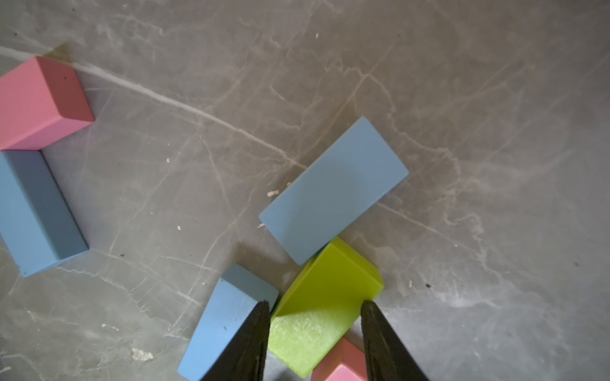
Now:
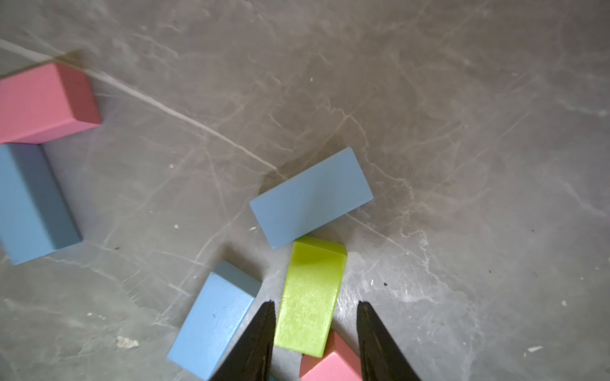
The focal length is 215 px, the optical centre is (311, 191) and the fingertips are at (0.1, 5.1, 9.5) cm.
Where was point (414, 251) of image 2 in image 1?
[465, 242]
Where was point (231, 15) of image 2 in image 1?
out of view
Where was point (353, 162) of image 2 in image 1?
[374, 135]
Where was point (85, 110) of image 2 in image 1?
[75, 108]
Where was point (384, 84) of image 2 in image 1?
[412, 26]
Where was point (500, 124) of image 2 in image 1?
[584, 58]
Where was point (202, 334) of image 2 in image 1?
[212, 347]
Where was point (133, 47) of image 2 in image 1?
[116, 30]
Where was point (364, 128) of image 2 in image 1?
[389, 88]
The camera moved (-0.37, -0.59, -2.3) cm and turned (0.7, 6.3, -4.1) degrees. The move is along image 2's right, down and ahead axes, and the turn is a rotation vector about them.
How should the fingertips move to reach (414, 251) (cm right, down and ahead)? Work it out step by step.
Match in image 1: (465, 242)
Lens distortion: small
With the camera's turn undone = (465, 242) rotated by (-0.7, -6.3, 4.1) degrees = (428, 251)
Parallax in x = 428 - 414 = 14 px
Pixels from centre = 428 - 311 = 117 px
Depth = (focal length × move right - pixels from centre × move ahead) / parallax = (215 × (-0.37) - 117 × (-2.3)) / 14 = (-79.55 - (-269.1)) / 14 = 189.55 / 14 = 13.5 cm
Right of the camera ≈ 6.5 cm
Down from the camera ≈ 3.5 cm
Offset = (right, down, depth) - fingertips = (6.5, 3.5, 13.5) - (0.1, 5.1, 9.5) = (6.4, -1.6, 4.0) cm
Would the fingertips close on that exact spot? no
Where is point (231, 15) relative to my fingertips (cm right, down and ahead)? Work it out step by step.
Match in image 1: out of view, so can't triangulate
Depth ≈ 11.9 cm
Right of the camera ≈ -4.4 cm
Down from the camera ≈ -9.1 cm
Offset = (right, down, depth) - fingertips = (-4.4, -9.1, 11.9) - (0.1, 5.1, 9.5) = (-4.5, -14.2, 2.4) cm
Would the fingertips close on that exact spot? no
